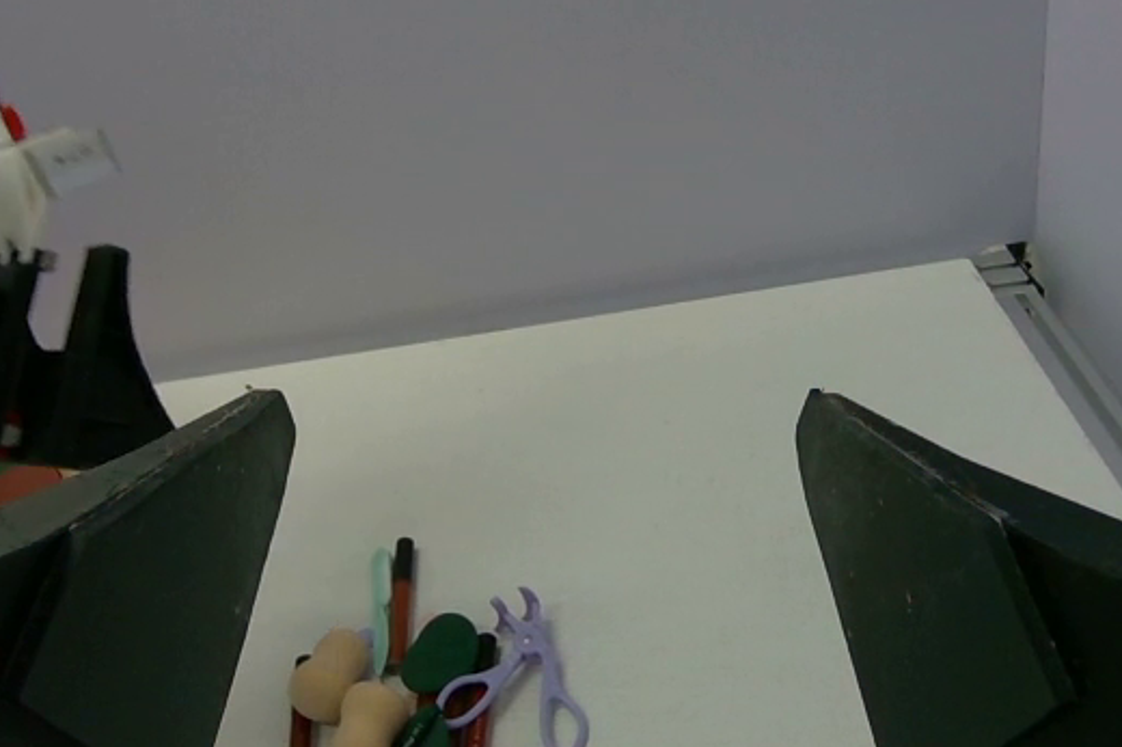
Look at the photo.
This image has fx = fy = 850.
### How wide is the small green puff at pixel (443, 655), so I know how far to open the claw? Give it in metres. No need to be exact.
About 0.05 metres.

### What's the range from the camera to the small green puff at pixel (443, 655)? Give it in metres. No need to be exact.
About 0.50 metres.

